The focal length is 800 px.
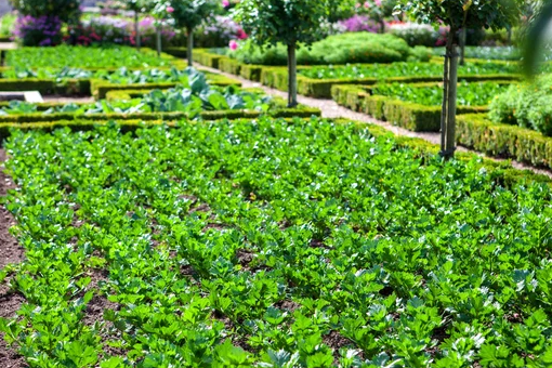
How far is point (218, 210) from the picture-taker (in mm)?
6042

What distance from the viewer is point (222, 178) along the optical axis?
25.9 ft

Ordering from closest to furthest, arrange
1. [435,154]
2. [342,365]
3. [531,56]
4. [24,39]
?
1. [531,56]
2. [342,365]
3. [435,154]
4. [24,39]

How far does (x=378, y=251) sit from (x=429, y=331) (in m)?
1.24

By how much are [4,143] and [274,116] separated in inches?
147

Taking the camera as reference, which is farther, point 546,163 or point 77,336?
point 546,163

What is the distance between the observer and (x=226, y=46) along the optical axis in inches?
1081

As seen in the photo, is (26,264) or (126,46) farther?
(126,46)

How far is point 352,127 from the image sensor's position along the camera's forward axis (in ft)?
31.3

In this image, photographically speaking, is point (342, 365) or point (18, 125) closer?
point (342, 365)

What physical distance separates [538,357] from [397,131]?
8.16 meters

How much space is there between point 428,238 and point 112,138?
5255 millimetres

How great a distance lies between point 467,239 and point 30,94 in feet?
38.5

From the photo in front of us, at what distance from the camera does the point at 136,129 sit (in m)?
10.0

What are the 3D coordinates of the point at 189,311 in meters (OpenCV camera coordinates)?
(-0.41, 0.61, 3.81)

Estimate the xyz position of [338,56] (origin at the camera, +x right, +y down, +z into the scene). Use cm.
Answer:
(150, -307, 1941)

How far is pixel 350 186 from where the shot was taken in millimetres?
6743

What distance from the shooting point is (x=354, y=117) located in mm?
12830

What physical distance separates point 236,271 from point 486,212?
1924 millimetres

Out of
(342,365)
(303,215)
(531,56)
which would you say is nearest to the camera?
(531,56)

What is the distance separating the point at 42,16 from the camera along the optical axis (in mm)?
25611

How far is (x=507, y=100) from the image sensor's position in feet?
33.1

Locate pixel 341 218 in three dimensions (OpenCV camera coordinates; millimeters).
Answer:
(501, 261, 6132)
